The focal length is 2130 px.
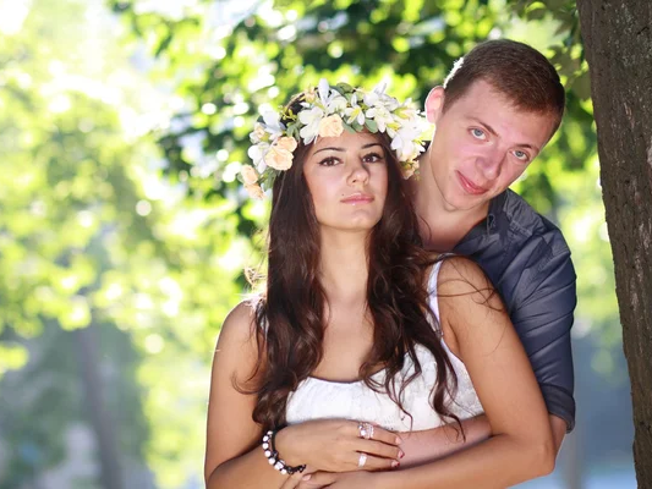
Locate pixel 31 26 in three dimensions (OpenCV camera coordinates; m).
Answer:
(-3.13, -2.32, 22.60)

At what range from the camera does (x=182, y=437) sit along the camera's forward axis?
38.5 meters

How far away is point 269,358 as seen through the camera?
710cm

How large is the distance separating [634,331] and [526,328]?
175 cm

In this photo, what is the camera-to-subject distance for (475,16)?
12830 millimetres

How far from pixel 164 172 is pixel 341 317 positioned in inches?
256

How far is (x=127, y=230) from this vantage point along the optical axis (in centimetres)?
2175

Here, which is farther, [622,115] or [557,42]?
[557,42]

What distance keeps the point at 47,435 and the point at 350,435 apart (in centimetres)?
3310

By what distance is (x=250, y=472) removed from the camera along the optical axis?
22.8 feet

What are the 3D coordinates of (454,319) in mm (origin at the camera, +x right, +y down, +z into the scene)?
(408, 239, 6774)

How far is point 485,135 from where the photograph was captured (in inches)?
279

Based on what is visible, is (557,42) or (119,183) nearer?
(557,42)

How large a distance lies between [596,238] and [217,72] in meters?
22.9

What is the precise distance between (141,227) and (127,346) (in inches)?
921

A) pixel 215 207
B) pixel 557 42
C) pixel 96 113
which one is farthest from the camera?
pixel 96 113

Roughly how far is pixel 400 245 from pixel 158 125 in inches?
278

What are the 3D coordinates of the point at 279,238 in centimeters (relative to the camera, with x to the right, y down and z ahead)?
(-16, -2, 741)

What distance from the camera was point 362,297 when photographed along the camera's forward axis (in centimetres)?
727

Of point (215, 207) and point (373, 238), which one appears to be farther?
point (215, 207)

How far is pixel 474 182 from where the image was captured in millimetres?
7044

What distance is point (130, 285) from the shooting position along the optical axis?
82.3ft

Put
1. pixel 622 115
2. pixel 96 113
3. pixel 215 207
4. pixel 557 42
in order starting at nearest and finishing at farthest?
pixel 622 115
pixel 557 42
pixel 215 207
pixel 96 113
